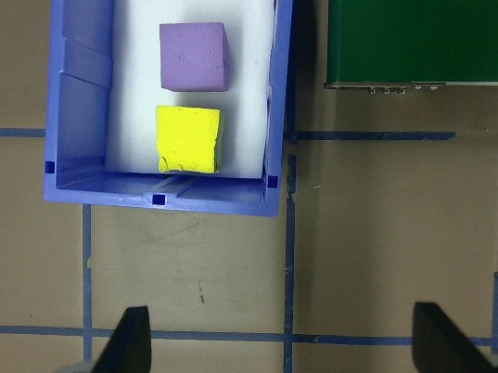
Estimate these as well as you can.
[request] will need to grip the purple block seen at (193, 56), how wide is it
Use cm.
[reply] 6.3
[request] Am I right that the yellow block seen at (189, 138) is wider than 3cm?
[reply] Yes.
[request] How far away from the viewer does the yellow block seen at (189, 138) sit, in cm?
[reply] 41.4
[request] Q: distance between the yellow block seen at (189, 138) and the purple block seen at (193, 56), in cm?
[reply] 7.9
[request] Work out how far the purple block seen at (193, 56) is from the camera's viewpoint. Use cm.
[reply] 41.1
